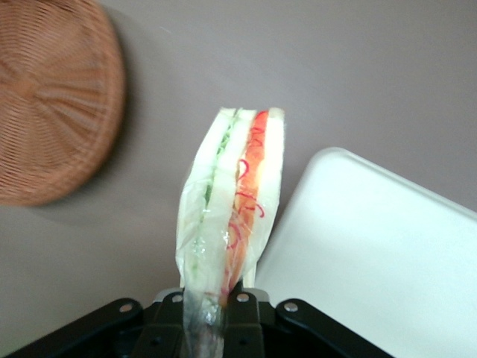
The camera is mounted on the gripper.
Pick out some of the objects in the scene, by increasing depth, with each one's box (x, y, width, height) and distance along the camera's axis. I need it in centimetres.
- brown wicker basket: [0, 0, 124, 205]; 36.9 cm
- white tray: [256, 148, 221, 210]; 37.1 cm

